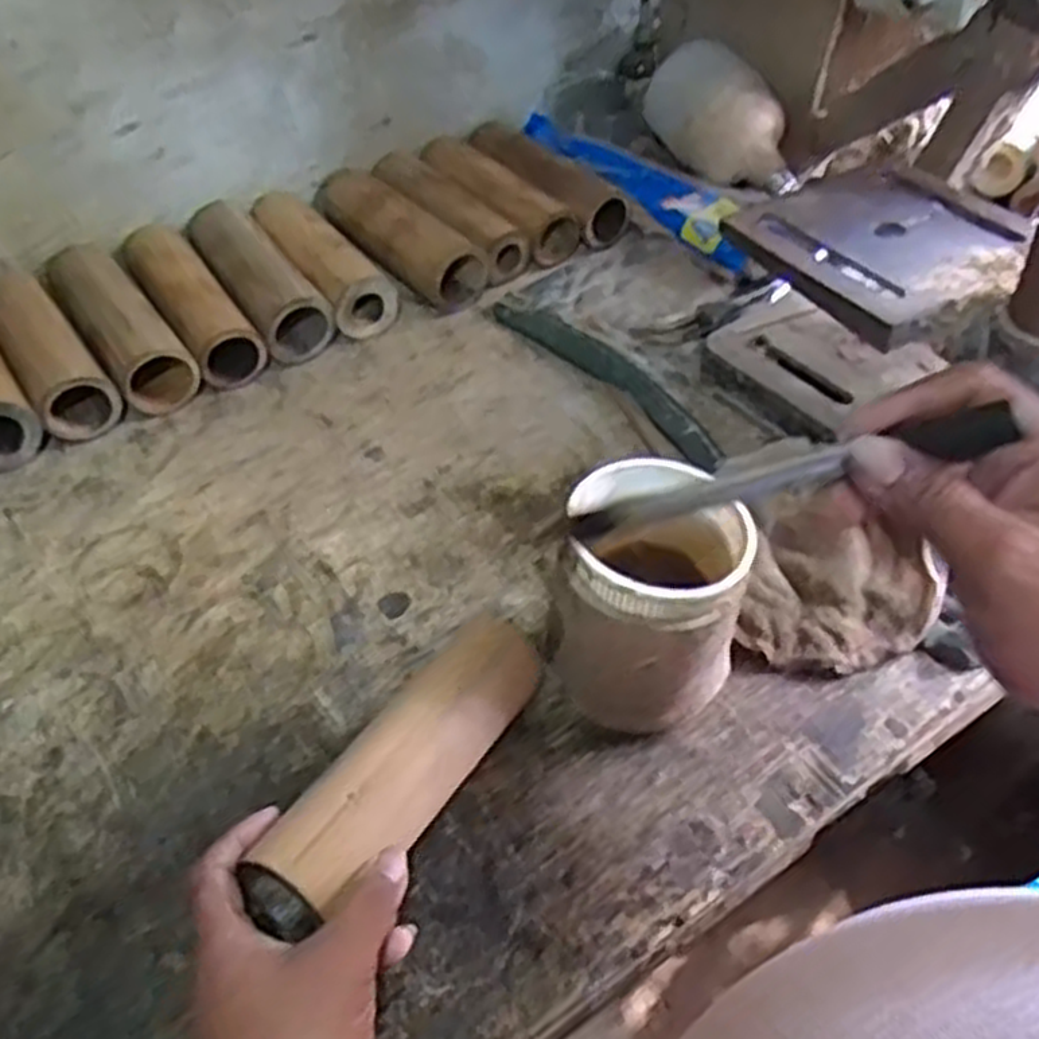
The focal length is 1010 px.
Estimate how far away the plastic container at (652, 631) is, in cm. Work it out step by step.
Endpoints: (654, 458), (654, 733)
Physical size ≈ 15.0 cm
Apparent size = 733 − 458 = 275 px
Depth = focal length × physical size ÷ apparent size = 1010 × 15.0 ÷ 275 = 55.1 cm
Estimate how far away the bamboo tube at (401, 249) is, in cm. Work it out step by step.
Endpoints: (329, 176), (479, 294)
Physical size ≈ 16.7 cm
Apparent size = √((479 − 329)² + (294 − 176)²) = 191 px
Depth = focal length × physical size ÷ apparent size = 1010 × 16.7 ÷ 191 = 88.3 cm
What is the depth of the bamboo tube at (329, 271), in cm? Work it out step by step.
Endpoints: (273, 192), (380, 334)
Physical size ≈ 15.1 cm
Apparent size = √((380 − 273)² + (334 − 192)²) = 178 px
Depth = focal length × physical size ÷ apparent size = 1010 × 15.1 ÷ 178 = 85.7 cm
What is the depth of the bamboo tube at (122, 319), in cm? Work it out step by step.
Endpoints: (67, 247), (179, 408)
Physical size ≈ 15.3 cm
Apparent size = √((179 − 67)² + (408 − 247)²) = 196 px
Depth = focal length × physical size ÷ apparent size = 1010 × 15.3 ÷ 196 = 78.8 cm
